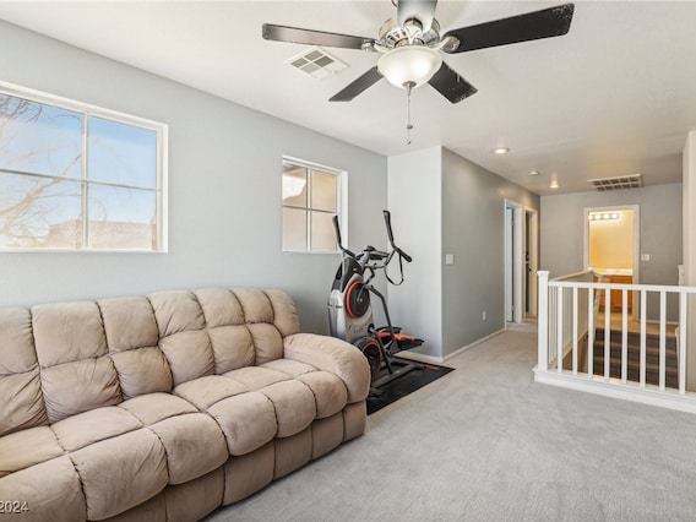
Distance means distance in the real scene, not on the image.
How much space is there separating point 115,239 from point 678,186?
311 inches

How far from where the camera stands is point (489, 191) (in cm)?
528

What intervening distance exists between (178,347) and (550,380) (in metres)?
3.23

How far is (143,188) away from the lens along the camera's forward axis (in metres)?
2.56

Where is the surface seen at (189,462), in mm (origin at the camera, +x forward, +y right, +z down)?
(1545, -666, 847)

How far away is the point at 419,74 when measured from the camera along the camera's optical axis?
162 cm

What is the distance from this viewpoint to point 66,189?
2.24m

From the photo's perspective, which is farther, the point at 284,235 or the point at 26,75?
the point at 284,235

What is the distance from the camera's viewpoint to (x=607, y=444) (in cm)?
233

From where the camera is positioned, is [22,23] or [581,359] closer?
[22,23]

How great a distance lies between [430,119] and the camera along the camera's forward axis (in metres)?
3.33

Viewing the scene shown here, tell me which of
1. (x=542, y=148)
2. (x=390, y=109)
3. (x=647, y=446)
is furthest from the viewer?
(x=542, y=148)

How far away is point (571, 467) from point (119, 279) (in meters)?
2.95

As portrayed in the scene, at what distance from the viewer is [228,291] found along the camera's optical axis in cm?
271

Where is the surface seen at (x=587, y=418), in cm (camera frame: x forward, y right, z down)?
(271, 179, 117)

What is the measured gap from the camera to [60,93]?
2155 millimetres

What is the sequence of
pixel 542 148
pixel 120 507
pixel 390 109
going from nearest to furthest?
pixel 120 507 < pixel 390 109 < pixel 542 148

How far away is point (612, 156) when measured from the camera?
4450mm

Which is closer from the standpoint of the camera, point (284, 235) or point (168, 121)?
point (168, 121)

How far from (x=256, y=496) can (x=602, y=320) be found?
663cm

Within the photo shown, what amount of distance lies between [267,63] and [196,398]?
2.07 m

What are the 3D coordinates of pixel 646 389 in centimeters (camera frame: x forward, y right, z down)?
(299, 246, 105)

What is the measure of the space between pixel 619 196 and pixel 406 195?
183 inches
